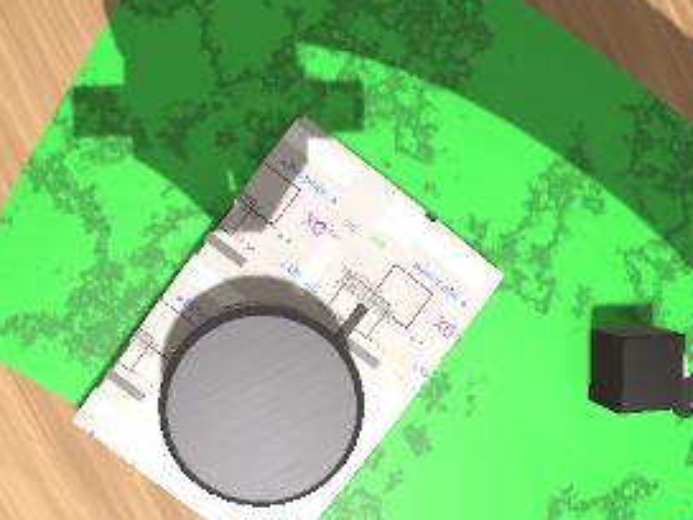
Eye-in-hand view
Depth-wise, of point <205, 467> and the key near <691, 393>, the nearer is point <205, 467>.
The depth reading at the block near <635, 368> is 338 millimeters.
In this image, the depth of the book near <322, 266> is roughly 341 millimeters.
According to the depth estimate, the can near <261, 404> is 303 millimeters from the camera.
